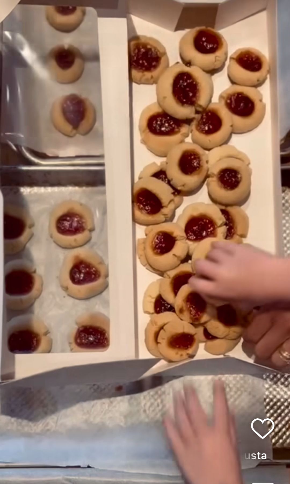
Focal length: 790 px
The red jam center @ (74, 110) measures 22 millimetres across.
End to end, the red jam center @ (74, 110) spans about 33 millimetres.
To grasp the jam-filled cookie @ (184, 90), the gripper must open about 53 millimetres.
In camera coordinates, the jam-filled cookie @ (184, 90) has a depth of 724 millimetres.
